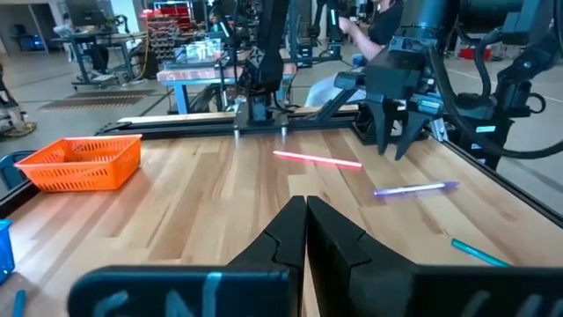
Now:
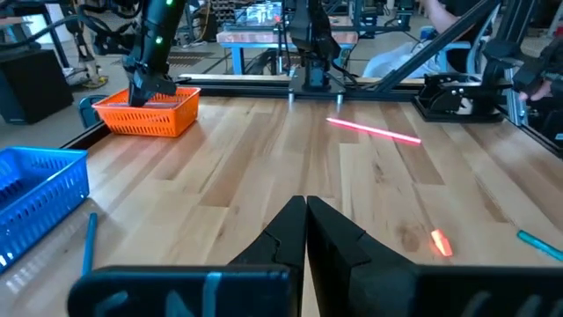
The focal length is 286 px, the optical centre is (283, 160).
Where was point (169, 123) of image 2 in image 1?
[107, 175]
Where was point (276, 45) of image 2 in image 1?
[219, 80]
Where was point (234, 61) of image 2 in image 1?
[177, 98]
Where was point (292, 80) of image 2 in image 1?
[236, 116]
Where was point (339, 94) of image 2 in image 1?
[283, 126]
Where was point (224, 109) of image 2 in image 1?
[170, 152]
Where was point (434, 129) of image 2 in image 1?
[372, 151]
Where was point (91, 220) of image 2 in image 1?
[18, 299]
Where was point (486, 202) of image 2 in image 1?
[423, 217]
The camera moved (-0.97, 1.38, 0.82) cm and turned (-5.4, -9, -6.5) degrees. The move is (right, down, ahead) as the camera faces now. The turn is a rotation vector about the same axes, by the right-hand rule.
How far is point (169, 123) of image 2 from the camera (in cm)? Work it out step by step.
Same point in image 1: (107, 175)
Lens distortion: small
Without the rotation = (107, 175) rotated by (5.4, 9, 6.5) degrees = (164, 132)
Disparity in y = 132 − 123 = 9 px, too small to triangulate
Depth by eye ≈ 48.1 cm
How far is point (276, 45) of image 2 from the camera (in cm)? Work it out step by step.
Same point in image 1: (219, 80)
Lens distortion: small
Without the rotation = (219, 80) rotated by (5.4, 9, 6.5) degrees = (275, 48)
Disparity in y = 48 − 45 = 3 px, too small to triangulate
Depth by eye ≈ 160.8 cm
